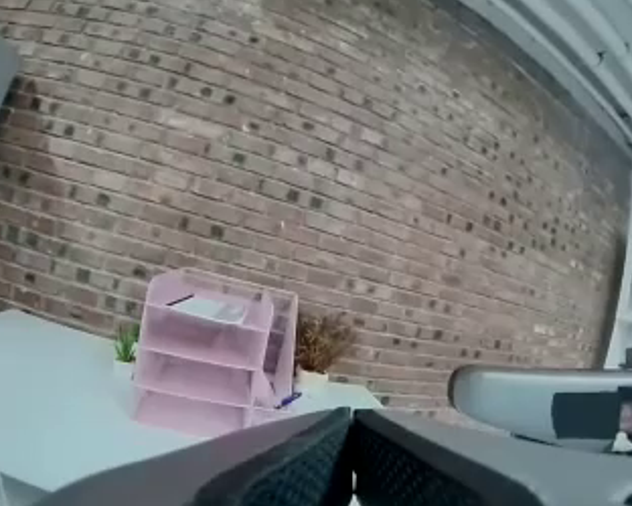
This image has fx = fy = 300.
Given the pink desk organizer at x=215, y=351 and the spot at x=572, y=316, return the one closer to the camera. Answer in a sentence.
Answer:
Out of the pink desk organizer at x=215, y=351 and the spot at x=572, y=316, closest to the camera is the pink desk organizer at x=215, y=351.
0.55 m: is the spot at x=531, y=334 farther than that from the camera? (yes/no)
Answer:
yes
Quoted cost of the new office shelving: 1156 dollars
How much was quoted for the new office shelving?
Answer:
1156 dollars
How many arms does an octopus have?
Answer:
Eight
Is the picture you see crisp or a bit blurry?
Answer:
A bit blurry
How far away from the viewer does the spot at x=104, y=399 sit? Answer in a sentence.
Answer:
In this image, the depth of the spot at x=104, y=399 is roughly 0.536 m.
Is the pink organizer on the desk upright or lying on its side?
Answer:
Upright
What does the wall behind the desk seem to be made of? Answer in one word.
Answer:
Brick
